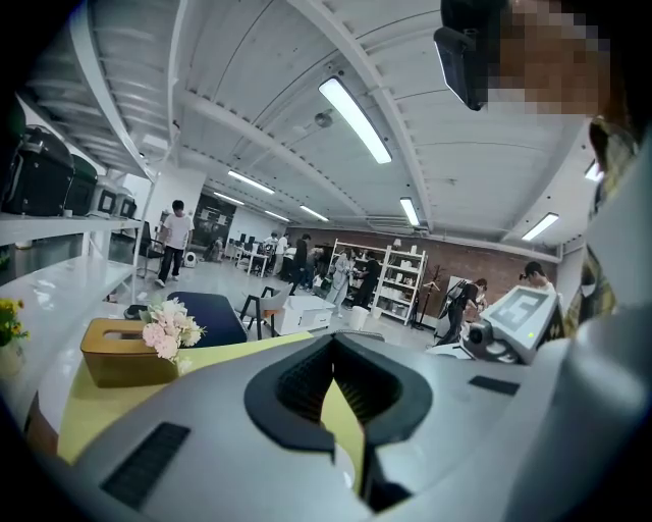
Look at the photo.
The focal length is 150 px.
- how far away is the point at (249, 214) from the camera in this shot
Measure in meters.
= 4.96
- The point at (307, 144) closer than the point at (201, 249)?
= yes
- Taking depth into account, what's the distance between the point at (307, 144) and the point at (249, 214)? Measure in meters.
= 3.65
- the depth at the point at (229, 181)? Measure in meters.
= 4.31
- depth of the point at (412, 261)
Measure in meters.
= 4.04
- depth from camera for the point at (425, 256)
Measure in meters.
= 3.90
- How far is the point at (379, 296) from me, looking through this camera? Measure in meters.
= 4.22
